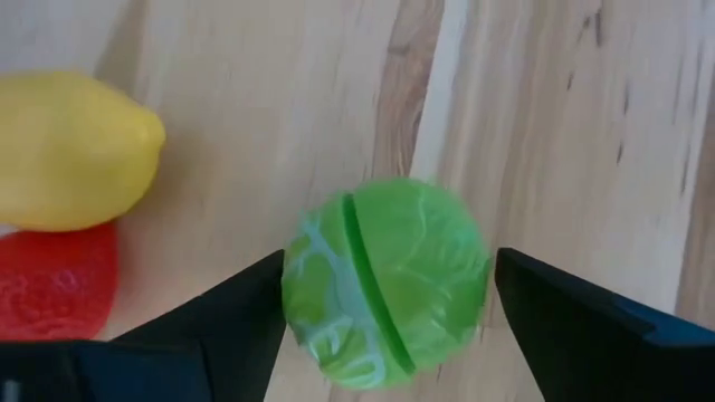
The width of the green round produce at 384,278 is 0.052m.
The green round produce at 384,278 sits 0.080m from the camera.
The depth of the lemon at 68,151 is 0.087m.
